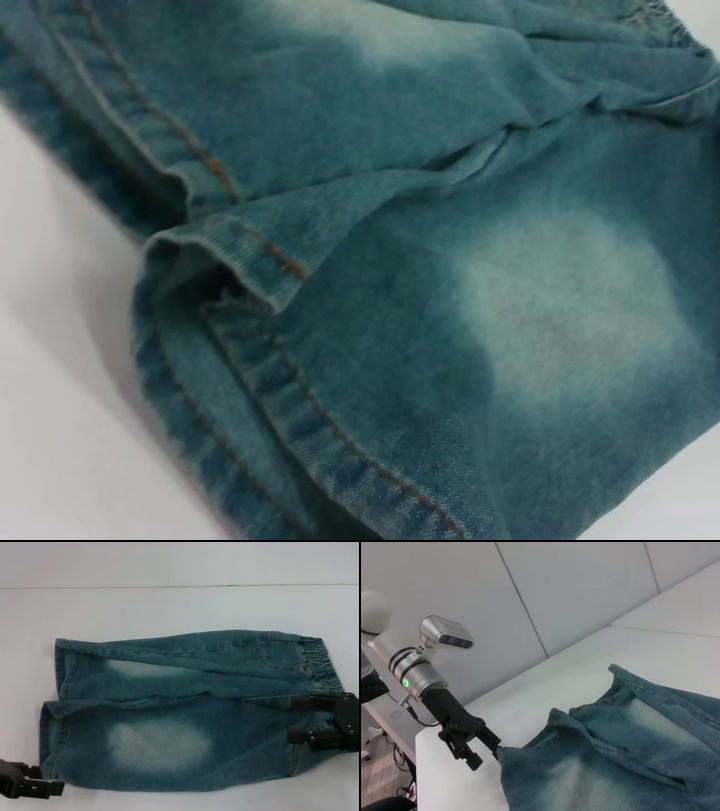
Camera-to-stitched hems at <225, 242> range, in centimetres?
about 19.0 cm
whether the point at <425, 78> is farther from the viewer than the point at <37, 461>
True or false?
true
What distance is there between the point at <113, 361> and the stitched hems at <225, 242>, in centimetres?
about 4.6 cm
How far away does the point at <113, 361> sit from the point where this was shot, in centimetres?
about 19.3 cm
